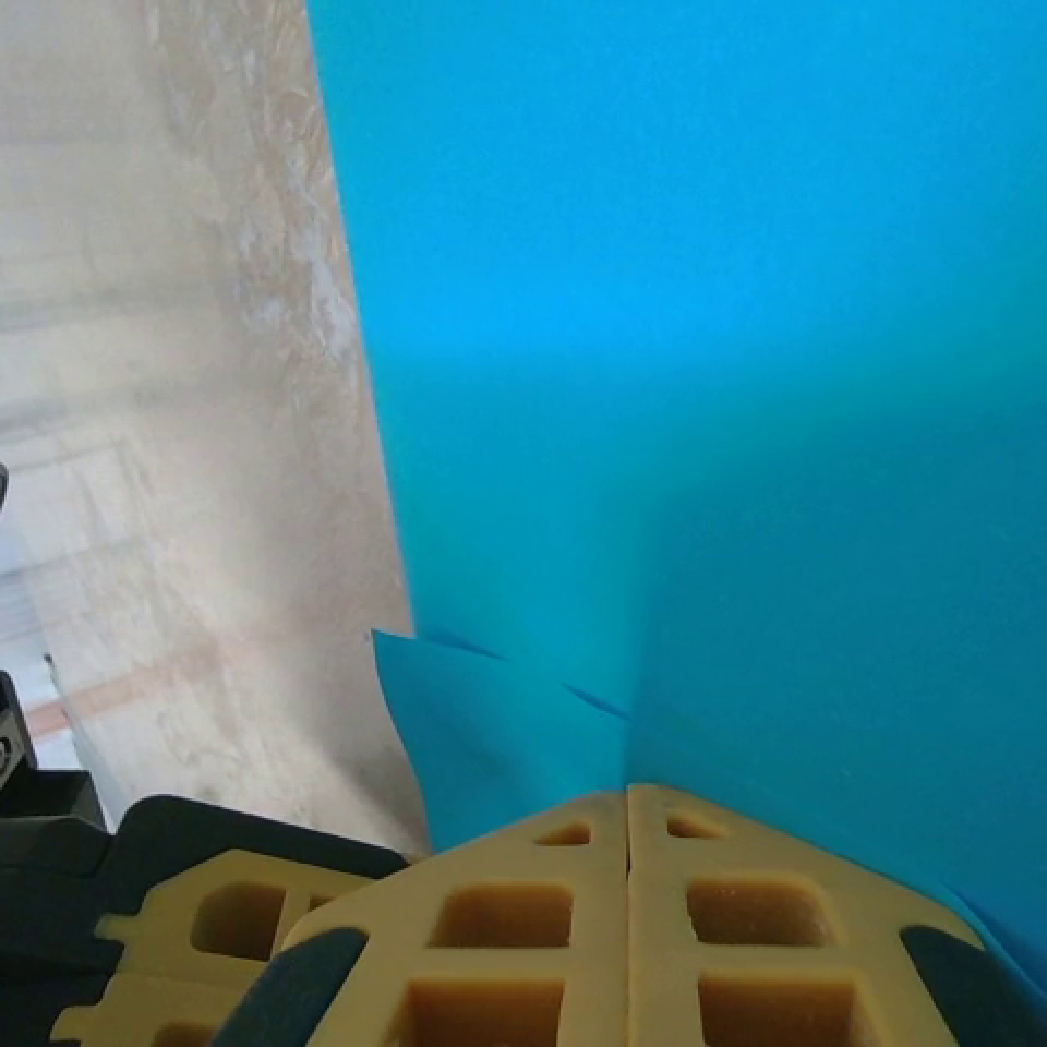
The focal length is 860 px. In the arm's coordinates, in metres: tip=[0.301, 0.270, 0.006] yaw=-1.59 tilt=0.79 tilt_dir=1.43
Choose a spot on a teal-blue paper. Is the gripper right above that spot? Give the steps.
Teal-blue paper: pixel (851, 365)
Where the gripper would land: (644, 824)
Offset right in the image: about 0.022 m
Offset up in the image: about 0.054 m
Image right, in the arm's axes = (cos(yaw), sin(yaw)) = (cos(-1.59), sin(-1.59)) = (-0.019, -1.000)
Image up, in the arm's axes = (-sin(yaw), cos(yaw)) = (1.000, -0.019)
Move = offset right * image right + offset up * image up = 0.022 * (-0.019, -1.000) + 0.054 * (1.000, -0.019) = (0.054, -0.023) m
Target = tip + move = (0.301, 0.270) + (0.054, -0.023) = (0.355, 0.247) m
Length of the move = sqrt(0.054^2 + (-0.023)^2) = 0.059 m
Lined up (within 0.02 m)? 0.059 >= 0.02, so no
